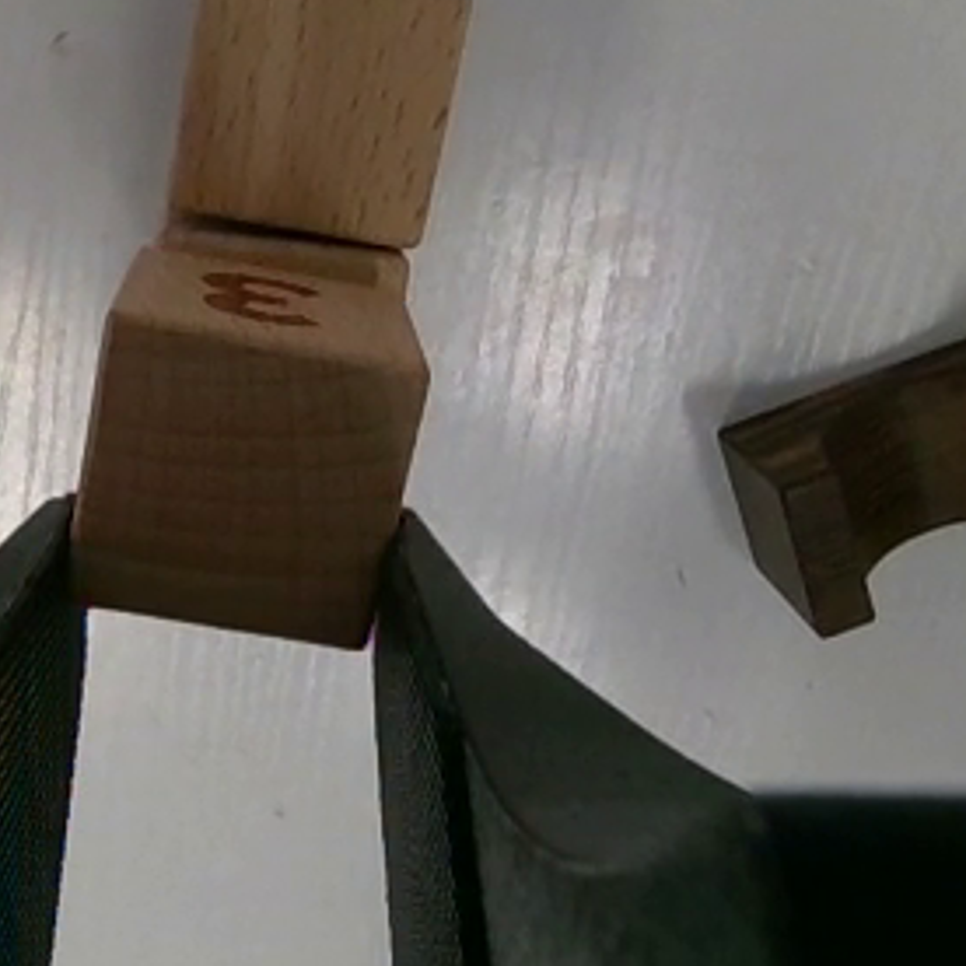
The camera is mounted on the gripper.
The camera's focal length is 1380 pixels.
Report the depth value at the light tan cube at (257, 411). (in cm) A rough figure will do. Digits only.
13

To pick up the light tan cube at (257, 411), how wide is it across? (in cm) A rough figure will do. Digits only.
3

